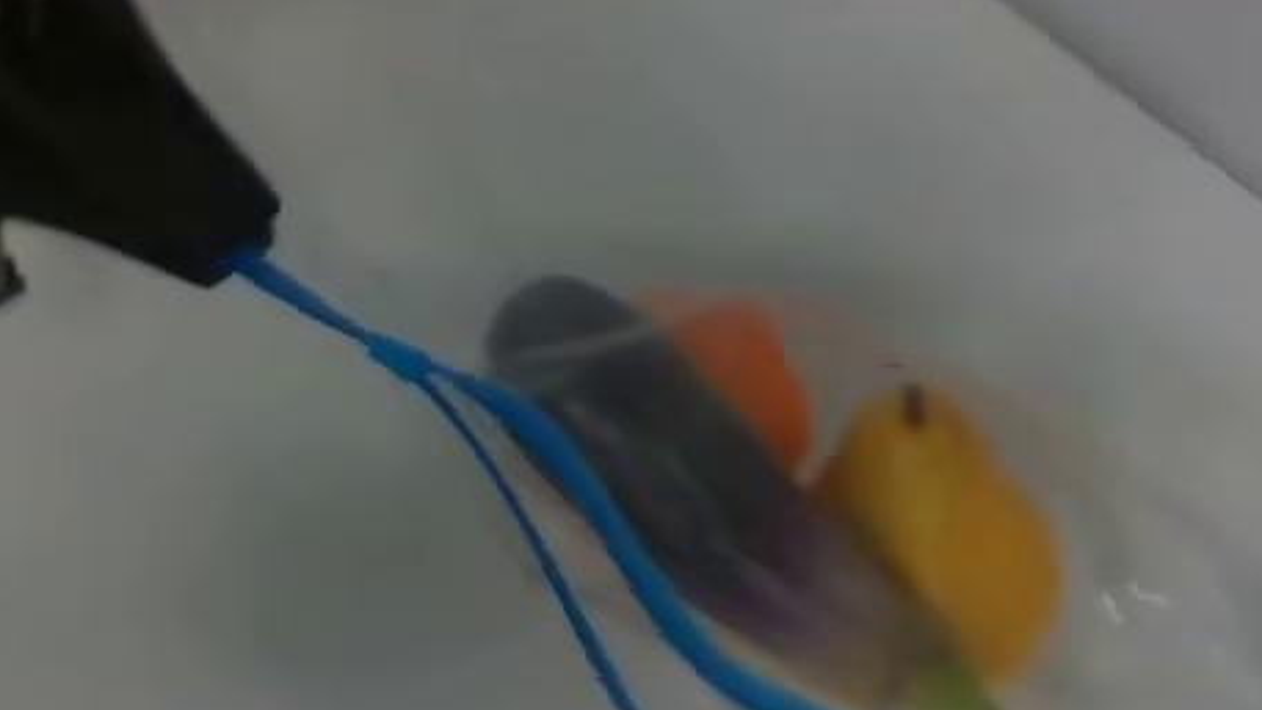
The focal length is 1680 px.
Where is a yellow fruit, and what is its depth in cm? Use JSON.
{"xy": [940, 531], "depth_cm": 44.0}
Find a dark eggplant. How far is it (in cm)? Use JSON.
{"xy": [664, 459], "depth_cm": 44.9}
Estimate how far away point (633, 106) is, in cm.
57.8
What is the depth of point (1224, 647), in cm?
48.9
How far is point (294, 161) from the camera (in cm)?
56.5
